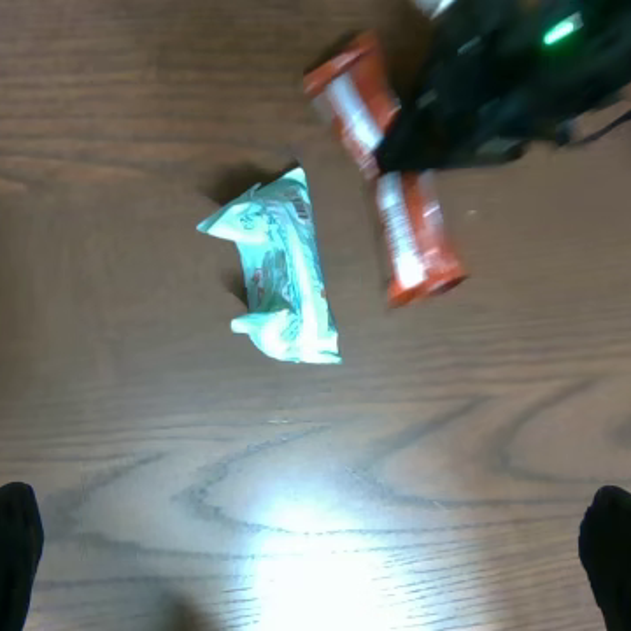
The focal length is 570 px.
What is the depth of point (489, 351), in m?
0.39
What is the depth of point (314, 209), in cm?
38.1
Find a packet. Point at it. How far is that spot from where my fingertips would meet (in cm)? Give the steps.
Where the fingertips would meet: at (301, 518), depth ≈ 9.5 cm
Packet: at (265, 221), depth ≈ 36.5 cm
Forward = object depth − fingertip depth = 36.5 − 9.5 = 27.0 cm
Right of the fingertips ≈ -2.6 cm
Down from the fingertips ≈ -9.5 cm
Total distance = √(forward² + right² + down²) = √(27.0² + (-2.6)² + (-9.5)²) = 28.7 cm
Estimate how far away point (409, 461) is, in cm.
38.8
